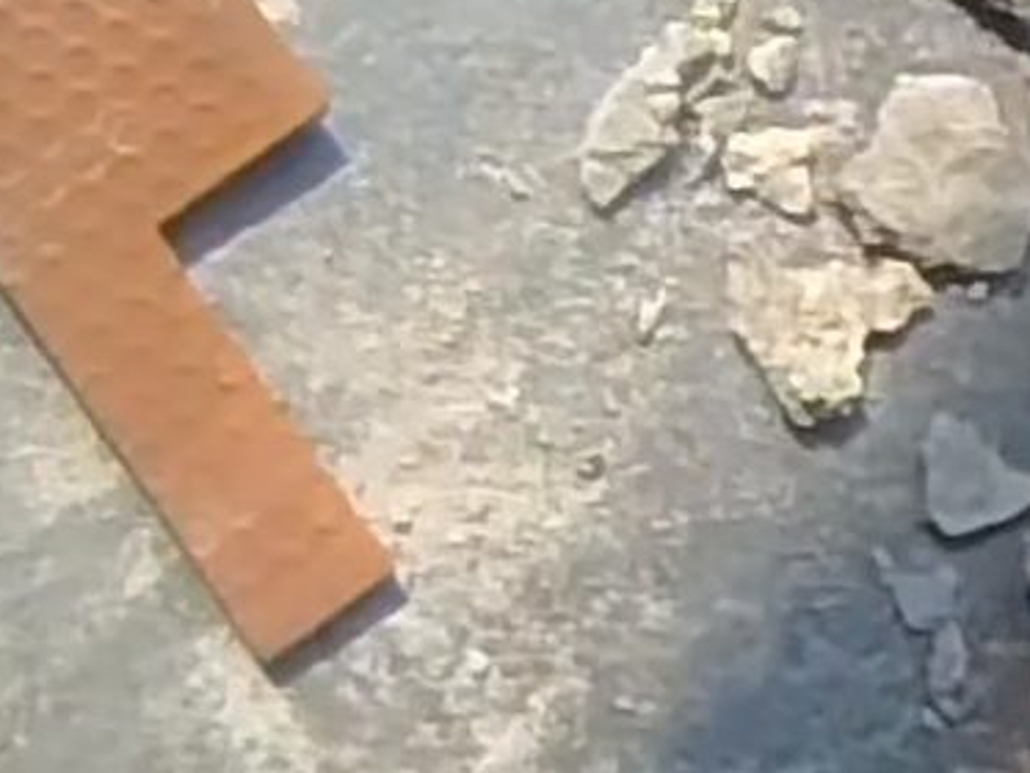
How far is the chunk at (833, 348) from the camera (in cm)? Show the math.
Edge pixels: (729, 302), (933, 302)
Physical size ≈ 4.6 cm
Size in pixels = 933 − 729 = 204 px
Focal length ≈ 2010 px
Distance = focal length × physical size / size in pixels = 2010 × 4.6 / 204 = 45.3 cm
